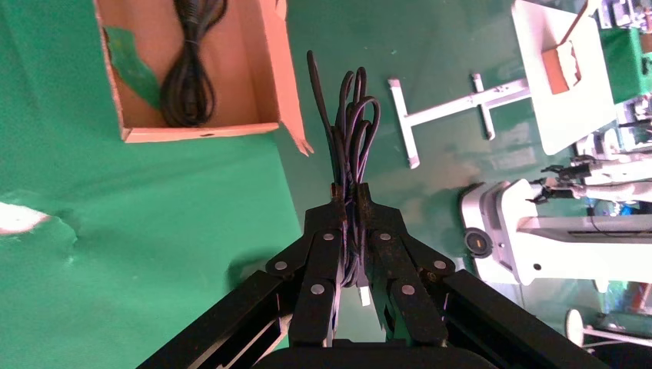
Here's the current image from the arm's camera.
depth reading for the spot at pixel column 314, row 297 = 9 centimeters
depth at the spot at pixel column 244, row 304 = 9 centimeters
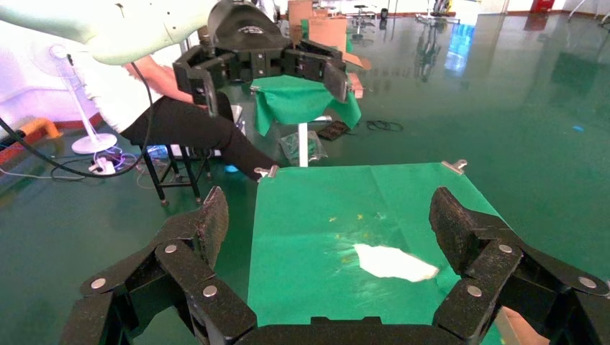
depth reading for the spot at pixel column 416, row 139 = 230 centimeters
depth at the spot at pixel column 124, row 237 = 162 centimeters
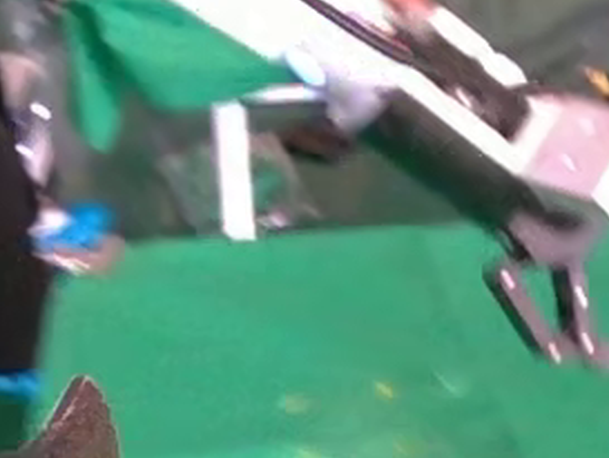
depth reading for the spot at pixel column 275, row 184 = 241 centimeters
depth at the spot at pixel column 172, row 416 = 67 centimeters
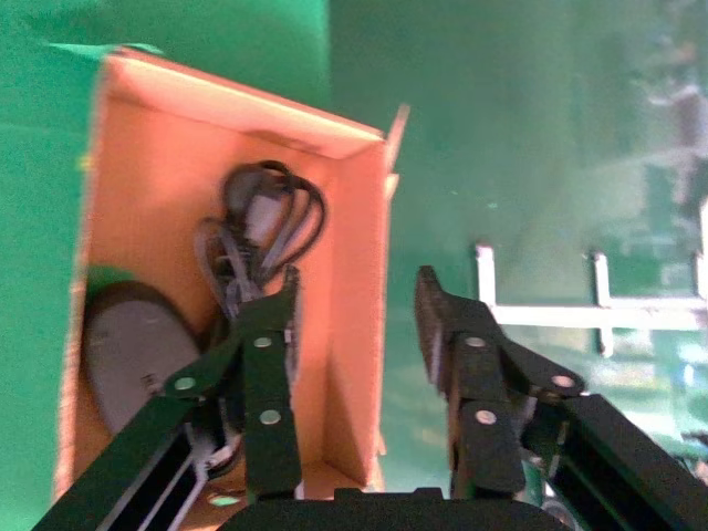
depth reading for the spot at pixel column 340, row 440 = 33 centimeters
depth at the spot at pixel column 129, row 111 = 27 centimeters
